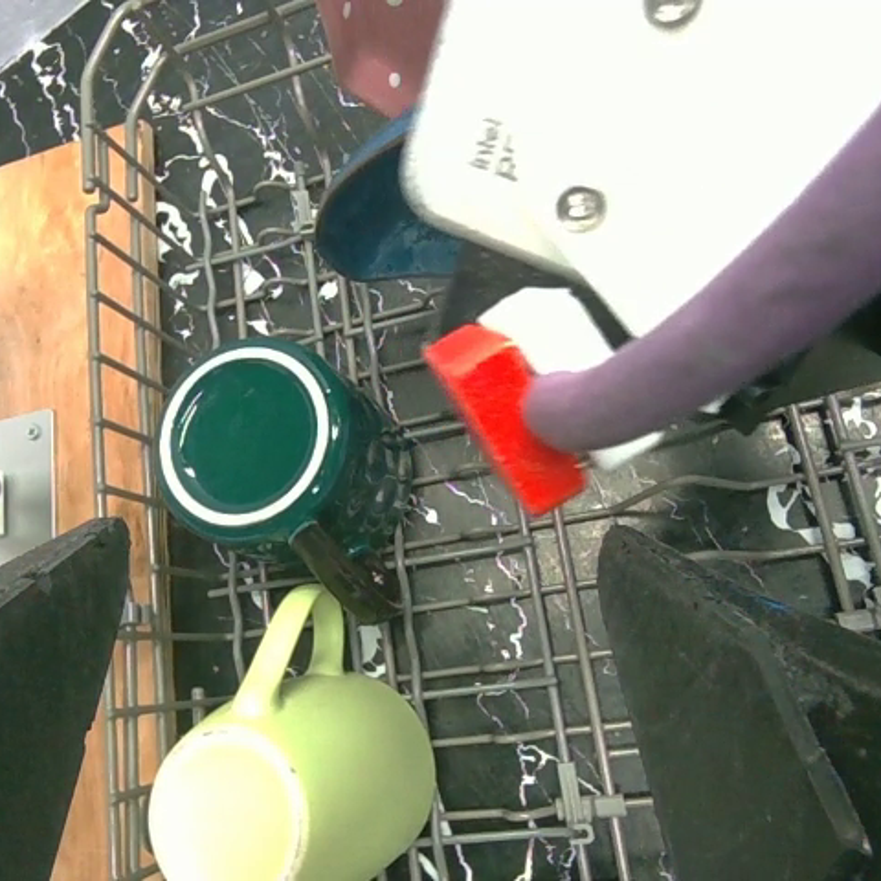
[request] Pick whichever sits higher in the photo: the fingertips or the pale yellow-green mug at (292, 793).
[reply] The fingertips
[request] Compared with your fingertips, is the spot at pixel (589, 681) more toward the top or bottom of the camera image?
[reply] Bottom
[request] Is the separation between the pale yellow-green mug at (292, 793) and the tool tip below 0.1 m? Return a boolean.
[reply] False
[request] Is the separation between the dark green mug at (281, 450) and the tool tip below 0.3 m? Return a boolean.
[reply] True
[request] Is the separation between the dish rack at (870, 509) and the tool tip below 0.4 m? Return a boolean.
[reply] True
